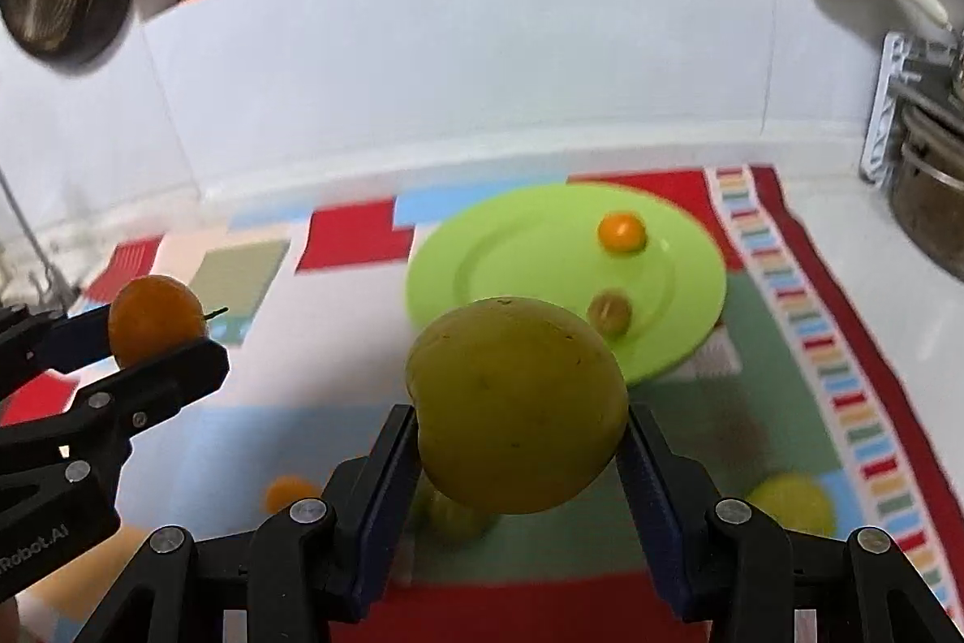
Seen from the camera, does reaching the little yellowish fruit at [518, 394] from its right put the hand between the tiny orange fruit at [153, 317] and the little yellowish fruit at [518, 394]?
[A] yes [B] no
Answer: [B] no
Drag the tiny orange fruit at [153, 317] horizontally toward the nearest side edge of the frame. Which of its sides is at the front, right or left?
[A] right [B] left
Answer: [B] left
